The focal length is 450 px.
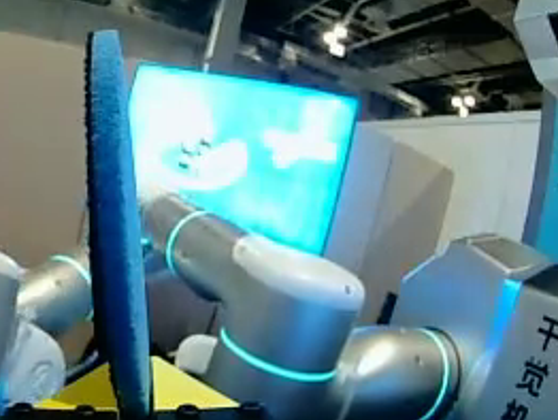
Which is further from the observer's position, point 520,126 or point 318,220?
point 520,126

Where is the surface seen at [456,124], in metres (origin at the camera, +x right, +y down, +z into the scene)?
(1.385, -0.602, 3.203)

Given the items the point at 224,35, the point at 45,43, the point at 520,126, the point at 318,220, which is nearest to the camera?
the point at 318,220

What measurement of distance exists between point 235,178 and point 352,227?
3.241ft

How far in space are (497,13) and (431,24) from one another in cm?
134.2

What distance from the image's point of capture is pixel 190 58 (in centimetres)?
811.1

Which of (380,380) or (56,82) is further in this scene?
(56,82)

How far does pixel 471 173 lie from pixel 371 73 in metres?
6.505

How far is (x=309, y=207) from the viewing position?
5.996 ft

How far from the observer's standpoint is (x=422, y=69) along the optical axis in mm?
8531

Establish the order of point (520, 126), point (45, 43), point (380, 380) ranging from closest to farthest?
point (380, 380) → point (45, 43) → point (520, 126)

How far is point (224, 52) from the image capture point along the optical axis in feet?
23.053

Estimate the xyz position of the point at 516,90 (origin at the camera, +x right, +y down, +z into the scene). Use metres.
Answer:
(5.229, -2.318, 8.412)

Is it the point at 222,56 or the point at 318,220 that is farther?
the point at 222,56

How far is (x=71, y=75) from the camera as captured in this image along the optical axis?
2.131 metres

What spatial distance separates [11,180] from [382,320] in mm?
2334

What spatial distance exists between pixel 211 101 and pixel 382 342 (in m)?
1.599

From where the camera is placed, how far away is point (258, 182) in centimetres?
187.5

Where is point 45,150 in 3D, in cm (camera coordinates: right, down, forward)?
(-122.0, -31.6, 213.4)

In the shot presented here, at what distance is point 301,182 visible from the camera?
72.02 inches

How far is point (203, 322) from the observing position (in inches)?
88.45

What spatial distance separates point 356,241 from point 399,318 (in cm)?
203.0

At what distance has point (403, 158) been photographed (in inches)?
107.58
